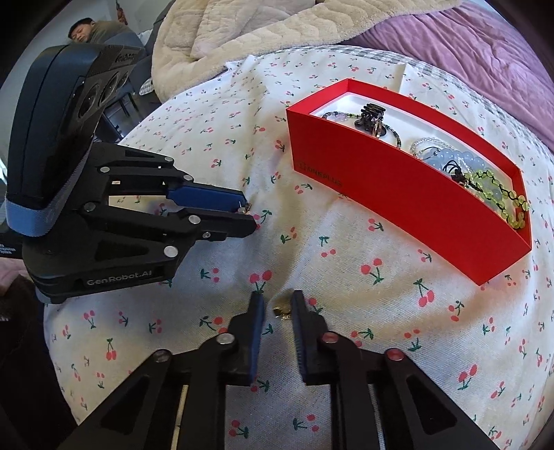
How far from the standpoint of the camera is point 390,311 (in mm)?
101

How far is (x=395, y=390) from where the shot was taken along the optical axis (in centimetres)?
4.8

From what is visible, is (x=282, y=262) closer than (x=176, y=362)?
No

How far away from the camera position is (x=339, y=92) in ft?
0.481

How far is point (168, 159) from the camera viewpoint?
13.9 centimetres

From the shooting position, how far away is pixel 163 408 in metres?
0.045

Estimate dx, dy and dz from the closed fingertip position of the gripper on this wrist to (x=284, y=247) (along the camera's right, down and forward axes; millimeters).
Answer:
(3, -34, 2)

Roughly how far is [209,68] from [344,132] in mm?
496

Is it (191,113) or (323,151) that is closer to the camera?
(323,151)

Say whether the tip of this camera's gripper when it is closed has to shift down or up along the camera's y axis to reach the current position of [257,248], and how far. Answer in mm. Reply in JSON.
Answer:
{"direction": "up", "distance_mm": 34}

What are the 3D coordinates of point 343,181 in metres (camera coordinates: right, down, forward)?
(0.045, -0.042, 0.135)

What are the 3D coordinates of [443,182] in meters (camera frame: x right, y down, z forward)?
(0.083, -0.031, 0.081)

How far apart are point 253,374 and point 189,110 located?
0.420 metres

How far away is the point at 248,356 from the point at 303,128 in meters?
0.132

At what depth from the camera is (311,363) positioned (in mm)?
68

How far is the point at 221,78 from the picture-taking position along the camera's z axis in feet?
1.150

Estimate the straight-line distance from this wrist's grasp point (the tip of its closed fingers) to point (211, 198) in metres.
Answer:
0.083

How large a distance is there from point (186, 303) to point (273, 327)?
56 millimetres

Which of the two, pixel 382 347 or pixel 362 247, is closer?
pixel 382 347

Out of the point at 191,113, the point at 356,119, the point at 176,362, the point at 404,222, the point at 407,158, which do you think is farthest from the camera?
the point at 191,113

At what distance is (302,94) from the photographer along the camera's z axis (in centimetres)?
22.8

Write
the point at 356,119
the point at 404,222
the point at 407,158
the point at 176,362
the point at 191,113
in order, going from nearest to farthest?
1. the point at 176,362
2. the point at 407,158
3. the point at 404,222
4. the point at 356,119
5. the point at 191,113

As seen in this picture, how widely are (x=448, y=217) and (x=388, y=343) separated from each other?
0.077 m

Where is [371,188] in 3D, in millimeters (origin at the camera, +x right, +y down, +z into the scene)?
(58, -35, 122)

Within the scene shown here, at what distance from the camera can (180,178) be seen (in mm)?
130

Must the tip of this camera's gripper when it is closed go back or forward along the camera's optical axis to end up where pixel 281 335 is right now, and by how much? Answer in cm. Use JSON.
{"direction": "back", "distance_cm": 2.3}

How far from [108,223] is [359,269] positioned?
0.442 ft
